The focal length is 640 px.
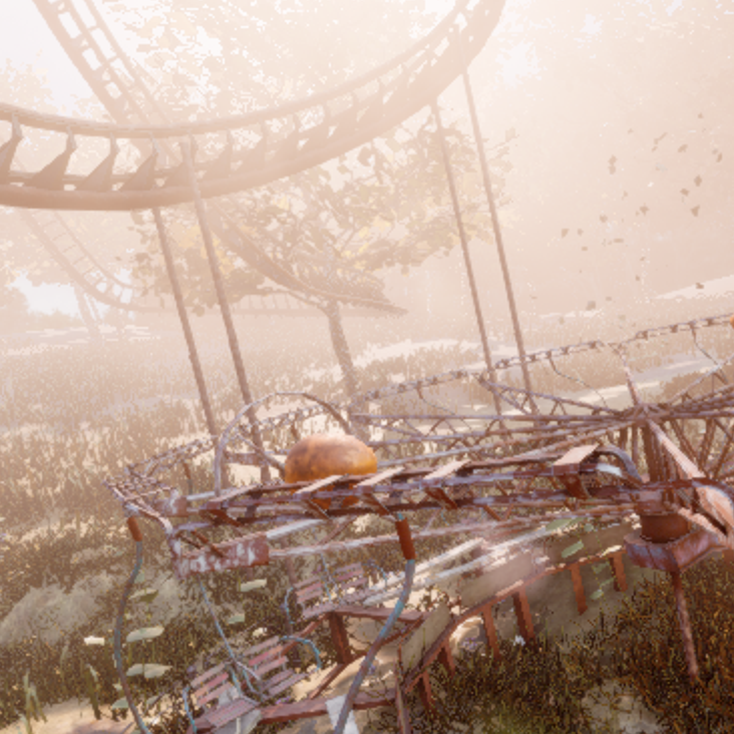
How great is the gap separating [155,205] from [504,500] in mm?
13287

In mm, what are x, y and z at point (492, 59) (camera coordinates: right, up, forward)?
(11568, 27115, 57846)

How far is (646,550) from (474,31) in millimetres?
16490

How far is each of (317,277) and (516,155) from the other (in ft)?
122

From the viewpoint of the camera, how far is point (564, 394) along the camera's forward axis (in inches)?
1284

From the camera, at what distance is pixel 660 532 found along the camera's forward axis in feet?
20.3

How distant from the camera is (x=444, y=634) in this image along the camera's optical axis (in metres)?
8.47

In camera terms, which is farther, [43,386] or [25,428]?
[43,386]

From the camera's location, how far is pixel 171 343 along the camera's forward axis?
71.7 metres

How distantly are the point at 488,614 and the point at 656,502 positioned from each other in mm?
4075

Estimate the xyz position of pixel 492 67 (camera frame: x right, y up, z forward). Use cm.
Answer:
(1165, 2661, 5824)

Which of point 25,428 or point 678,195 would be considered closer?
point 25,428

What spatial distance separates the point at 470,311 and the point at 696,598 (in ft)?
181

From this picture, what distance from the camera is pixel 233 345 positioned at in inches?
536

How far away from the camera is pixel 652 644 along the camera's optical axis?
7.91 m

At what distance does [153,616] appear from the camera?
15.3m

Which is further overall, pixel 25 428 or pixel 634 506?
pixel 25 428

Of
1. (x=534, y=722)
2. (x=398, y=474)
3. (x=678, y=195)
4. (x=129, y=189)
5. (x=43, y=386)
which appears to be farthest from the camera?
(x=678, y=195)

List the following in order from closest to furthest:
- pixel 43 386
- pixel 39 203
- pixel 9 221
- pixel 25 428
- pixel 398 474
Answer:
pixel 398 474
pixel 39 203
pixel 25 428
pixel 43 386
pixel 9 221

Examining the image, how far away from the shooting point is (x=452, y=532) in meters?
4.38

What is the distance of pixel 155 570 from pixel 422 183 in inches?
680

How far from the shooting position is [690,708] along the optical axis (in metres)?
6.38

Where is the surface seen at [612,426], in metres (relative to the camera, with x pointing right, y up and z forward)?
(2.57, -0.62, 6.31)
